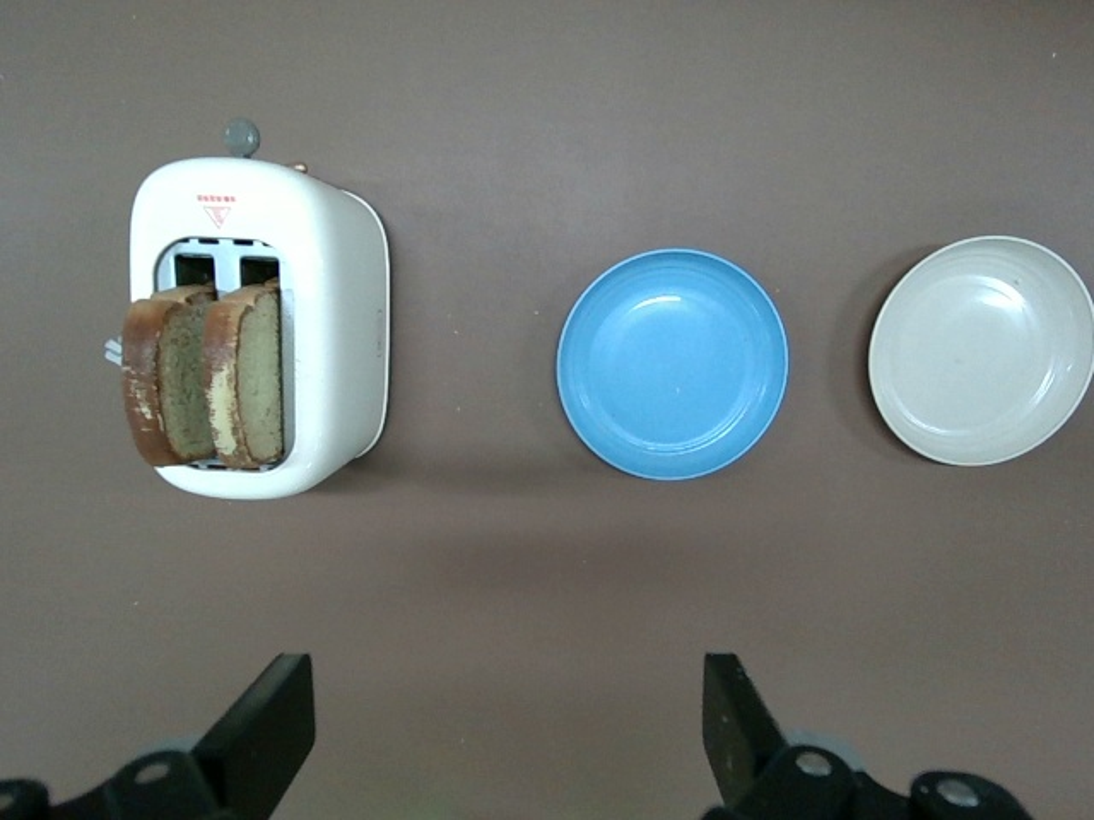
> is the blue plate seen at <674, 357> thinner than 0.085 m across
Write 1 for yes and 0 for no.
0
